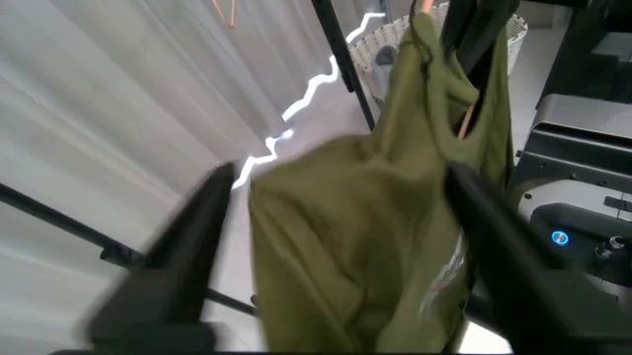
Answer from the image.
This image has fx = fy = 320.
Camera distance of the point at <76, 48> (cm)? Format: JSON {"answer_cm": 97.9}
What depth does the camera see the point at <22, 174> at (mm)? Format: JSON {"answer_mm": 973}
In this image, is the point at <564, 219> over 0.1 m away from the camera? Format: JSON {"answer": true}
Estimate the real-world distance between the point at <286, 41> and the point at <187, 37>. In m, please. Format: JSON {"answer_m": 0.533}
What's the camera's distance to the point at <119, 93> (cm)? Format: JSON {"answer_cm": 111.0}
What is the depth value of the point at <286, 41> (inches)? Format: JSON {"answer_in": 63.1}
